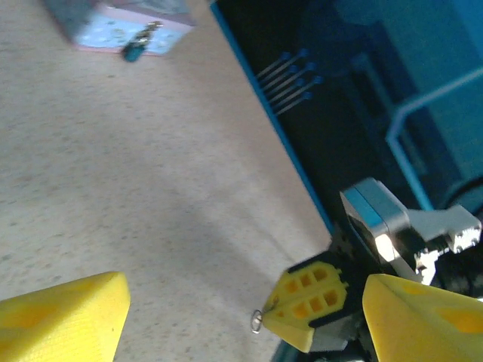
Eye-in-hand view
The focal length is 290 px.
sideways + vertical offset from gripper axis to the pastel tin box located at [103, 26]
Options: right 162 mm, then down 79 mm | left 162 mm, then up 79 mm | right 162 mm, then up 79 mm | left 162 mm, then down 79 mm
left 162 mm, then up 79 mm
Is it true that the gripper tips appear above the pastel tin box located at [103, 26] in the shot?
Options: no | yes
no
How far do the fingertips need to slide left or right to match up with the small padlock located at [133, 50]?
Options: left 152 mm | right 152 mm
left 152 mm
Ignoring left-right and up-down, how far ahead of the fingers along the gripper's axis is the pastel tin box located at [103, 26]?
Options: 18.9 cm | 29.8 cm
29.8 cm
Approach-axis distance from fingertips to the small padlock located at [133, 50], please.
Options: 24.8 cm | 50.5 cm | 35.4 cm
35.4 cm
